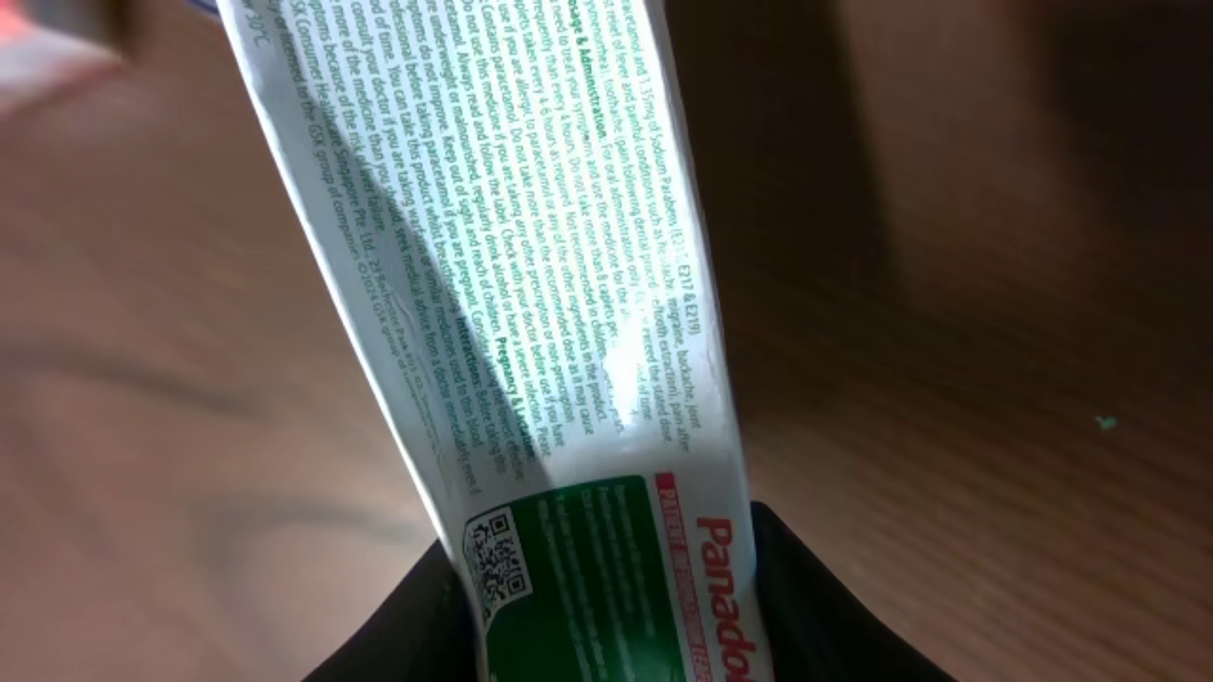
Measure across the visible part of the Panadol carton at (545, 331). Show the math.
True size ≈ 4.4 cm
Edge pixels: (370, 379), (712, 286)
Size in the image = √((712 − 370)² + (379 − 286)²) = 354 px
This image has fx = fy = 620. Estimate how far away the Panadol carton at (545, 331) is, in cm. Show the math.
Depth = focal length × true size / size in the image = 620 × 4.4 / 354 = 7.7 cm
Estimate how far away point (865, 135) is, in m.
0.13
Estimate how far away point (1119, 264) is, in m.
0.12
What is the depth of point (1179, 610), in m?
0.12
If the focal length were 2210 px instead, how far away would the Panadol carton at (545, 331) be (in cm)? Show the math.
Depth = focal length × true size / size in the image = 2210 × 4.4 / 354 = 27.5 cm
